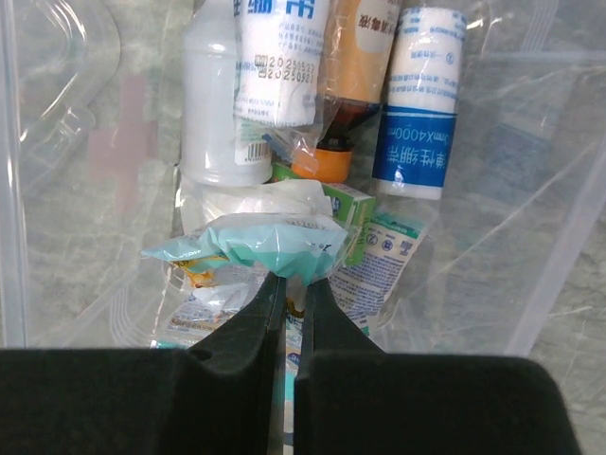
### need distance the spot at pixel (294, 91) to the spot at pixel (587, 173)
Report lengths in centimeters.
They're about 17.8 cm apart.

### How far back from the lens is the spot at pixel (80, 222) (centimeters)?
Around 25.6 cm.

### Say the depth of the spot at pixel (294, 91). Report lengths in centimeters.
About 14.8 cm from the camera.

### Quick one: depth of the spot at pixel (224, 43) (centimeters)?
It's about 16.8 cm away.

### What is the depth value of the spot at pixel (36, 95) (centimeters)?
The camera is 22.9 cm from the spot at pixel (36, 95).

